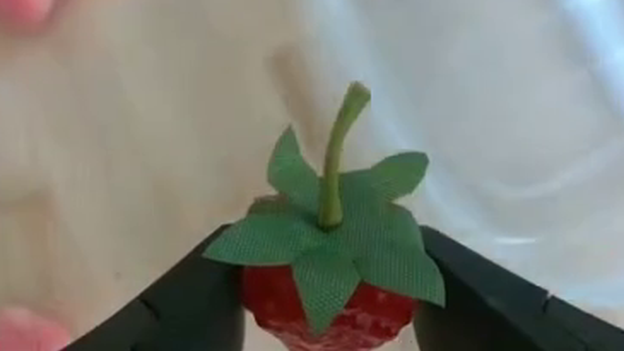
Find a small red strawberry and give the pixel.
(329, 297)
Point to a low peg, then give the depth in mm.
This photo doesn't show any low peg.
